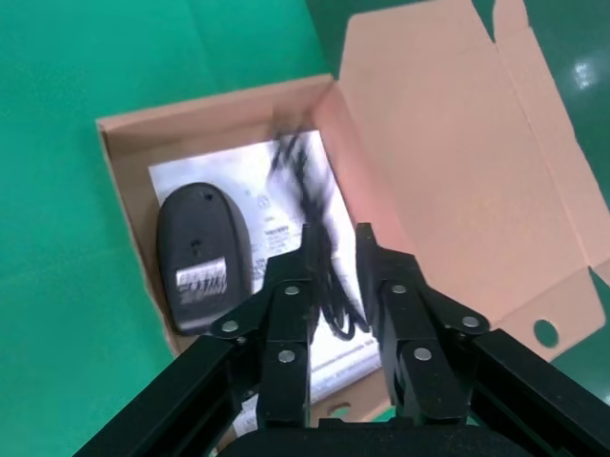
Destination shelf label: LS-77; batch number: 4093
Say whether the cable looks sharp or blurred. partly blurred
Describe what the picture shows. A black robot gripper reaches over an open cardboard box on a green surface, with an upturned black mouse, a dark cable and a printed sheet of paper inside.
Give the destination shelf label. LS-77
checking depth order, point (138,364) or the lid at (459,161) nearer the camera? Point (138,364).
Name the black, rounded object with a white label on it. a computer mouse, underside up
